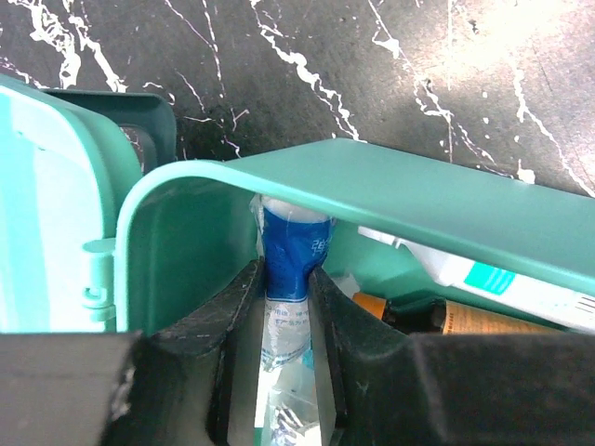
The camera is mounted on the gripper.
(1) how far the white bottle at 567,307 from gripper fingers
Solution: 0.101 m
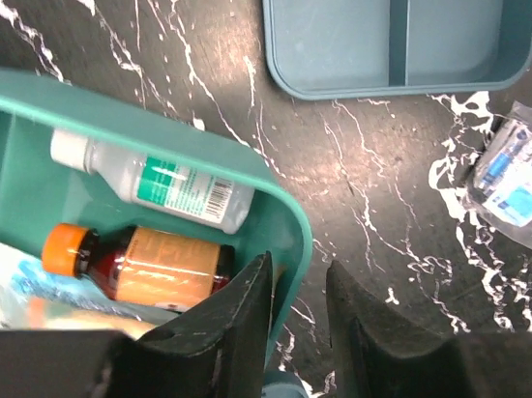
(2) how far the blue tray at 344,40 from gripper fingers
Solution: 0.146 m
